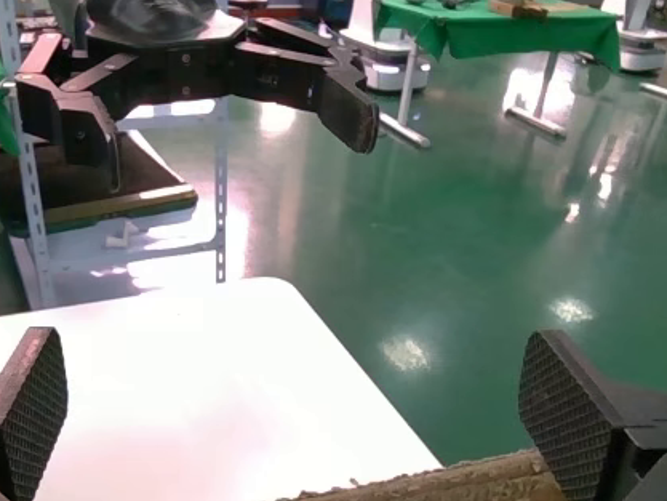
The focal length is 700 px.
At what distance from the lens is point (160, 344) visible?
97.7 centimetres

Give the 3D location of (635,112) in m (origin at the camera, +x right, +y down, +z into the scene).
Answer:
(1.774, -0.805, 4.469)

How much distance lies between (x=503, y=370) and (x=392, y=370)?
32.5cm

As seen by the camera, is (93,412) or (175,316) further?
(175,316)

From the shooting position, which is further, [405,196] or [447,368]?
[405,196]

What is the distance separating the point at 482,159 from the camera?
3.527 meters

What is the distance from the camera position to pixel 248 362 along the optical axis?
964 mm

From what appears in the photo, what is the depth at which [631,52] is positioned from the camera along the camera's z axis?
548.8cm

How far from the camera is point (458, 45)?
10.965ft

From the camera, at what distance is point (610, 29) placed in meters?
3.683

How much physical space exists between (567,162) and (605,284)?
46.39 inches

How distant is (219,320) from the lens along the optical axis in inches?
40.89

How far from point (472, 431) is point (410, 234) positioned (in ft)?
3.514

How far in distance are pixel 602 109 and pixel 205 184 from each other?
2695 millimetres

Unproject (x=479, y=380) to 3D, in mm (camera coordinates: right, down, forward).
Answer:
(405, 370, 2017)

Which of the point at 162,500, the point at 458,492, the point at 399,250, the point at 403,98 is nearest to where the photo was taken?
the point at 458,492

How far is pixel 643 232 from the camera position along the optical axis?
9.744 ft

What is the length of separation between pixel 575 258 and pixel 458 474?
2415 millimetres

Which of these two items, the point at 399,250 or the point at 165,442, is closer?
the point at 165,442

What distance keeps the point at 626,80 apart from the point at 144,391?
496.7 cm

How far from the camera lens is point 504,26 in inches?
133.90

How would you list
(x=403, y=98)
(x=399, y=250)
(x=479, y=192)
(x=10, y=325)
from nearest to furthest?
(x=10, y=325), (x=399, y=250), (x=479, y=192), (x=403, y=98)

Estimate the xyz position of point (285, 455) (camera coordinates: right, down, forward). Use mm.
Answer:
(-58, 245, 817)
